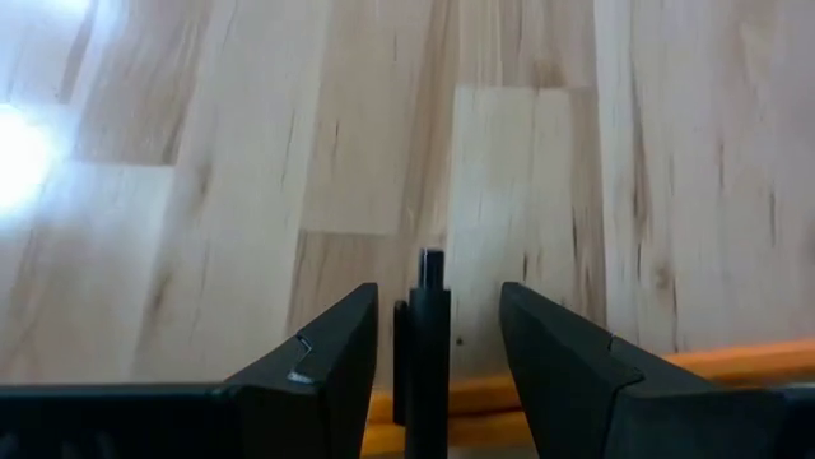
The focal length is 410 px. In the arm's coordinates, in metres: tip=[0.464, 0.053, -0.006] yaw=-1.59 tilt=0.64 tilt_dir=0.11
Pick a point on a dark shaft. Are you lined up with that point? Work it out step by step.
Dark shaft: at (427, 357)
Going straight down, the gripper lands at: (448, 304)
Gap right in the picture ~ -0.005 m
Gap up in the picture ~ -0.013 m
Picture right, in the arm's axes = (cos(yaw), sin(yaw)) = (cos(-1.59), sin(-1.59)) = (-0.019, -1.000)
Picture up, in the arm's axes = (-sin(yaw), cos(yaw)) = (1.000, -0.019)
Move = gap right * picture right + gap up * picture up = -0.005 * (-0.019, -1.000) + (-0.013) * (1.000, -0.019) = (-0.013, 0.005) m
New position = tip + move = (0.464, 0.053) + (-0.013, 0.005) = (0.451, 0.058) m
Distance to move = sqrt((-0.013)**2 + 0.005**2) = 0.014 m
Lined up (within 0.02 m)? 0.014 < 0.02, so yes
